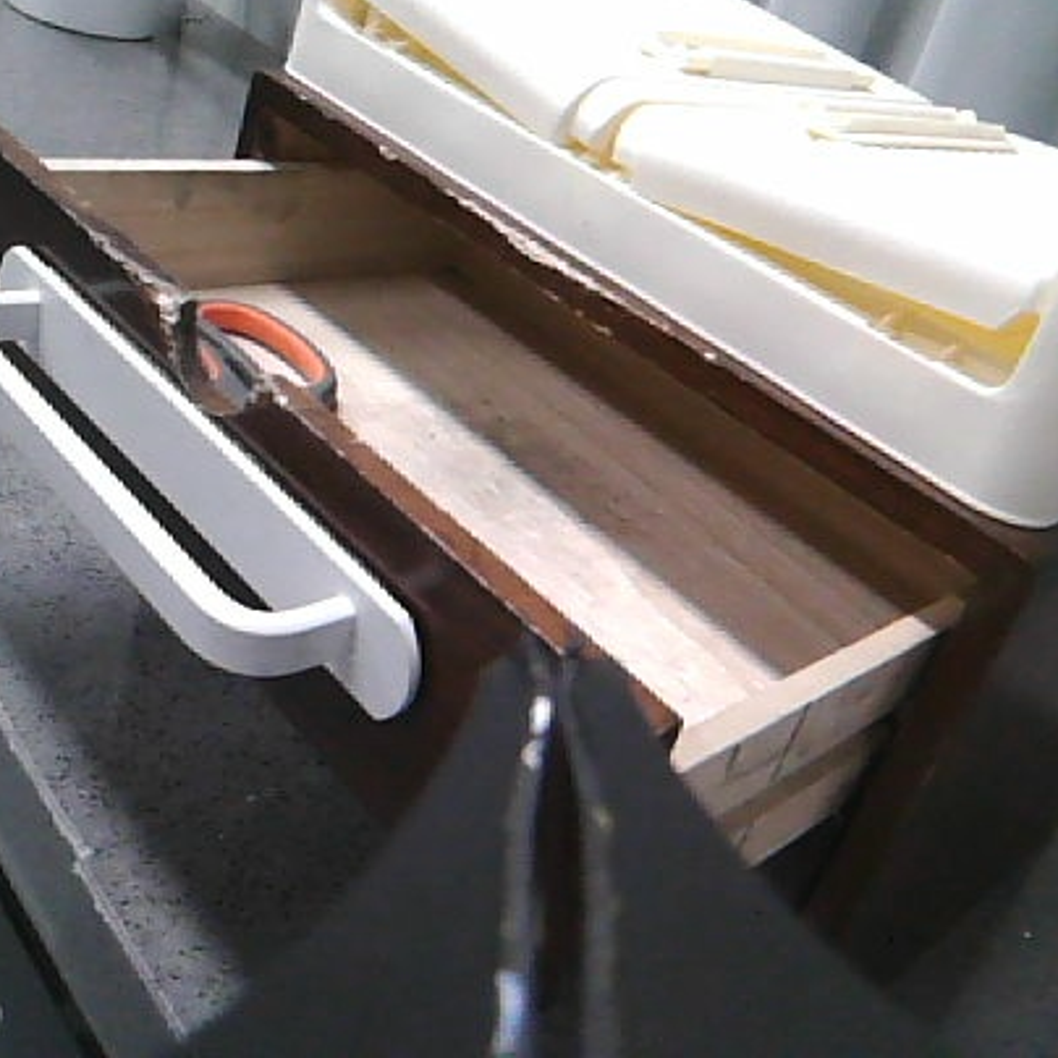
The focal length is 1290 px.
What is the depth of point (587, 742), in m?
0.095
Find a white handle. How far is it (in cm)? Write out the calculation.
Pixel: (344, 627)
Edge pixels: (120, 564), (233, 447)
Span in pixels = √((233 - 120)² + (564 - 447)²) = 163 px
Physical span ≈ 3.9 cm
Depth = focal length · physical span / span in pixels = 1290 · 3.9 / 163 = 30.9 cm
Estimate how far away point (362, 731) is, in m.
0.290
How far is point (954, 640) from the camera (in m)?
0.320
